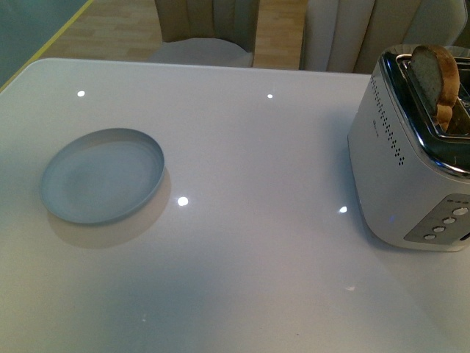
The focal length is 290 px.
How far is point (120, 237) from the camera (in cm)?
42.3
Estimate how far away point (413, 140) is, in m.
0.315
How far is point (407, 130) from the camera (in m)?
0.325
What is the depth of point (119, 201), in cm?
45.6
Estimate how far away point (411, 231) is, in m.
0.363
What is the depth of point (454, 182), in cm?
28.9
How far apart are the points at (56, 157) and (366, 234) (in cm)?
52.7
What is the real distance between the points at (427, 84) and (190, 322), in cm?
42.2
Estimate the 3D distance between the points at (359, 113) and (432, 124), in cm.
11.8
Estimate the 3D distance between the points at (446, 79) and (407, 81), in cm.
6.2
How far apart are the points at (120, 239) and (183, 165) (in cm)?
16.7
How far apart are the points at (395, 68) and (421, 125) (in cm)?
12.0
